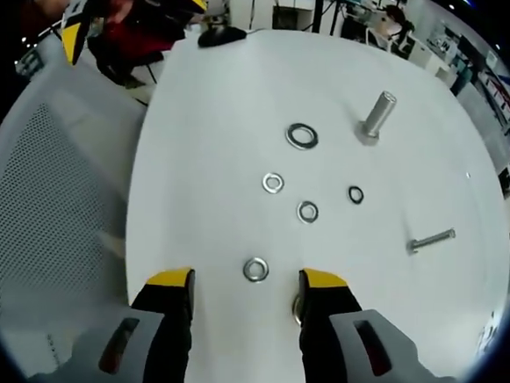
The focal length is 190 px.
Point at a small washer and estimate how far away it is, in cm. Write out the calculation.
Location: (255, 270)
Edges: (243, 270), (269, 270)
Span in the image = 269 - 243 = 26 px
True span ≈ 1.9 cm
Depth = focal length × true span / span in the image = 190 × 1.9 / 26 = 13.9 cm
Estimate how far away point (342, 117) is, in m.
0.191
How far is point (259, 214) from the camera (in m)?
0.148
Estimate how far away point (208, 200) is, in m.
0.156
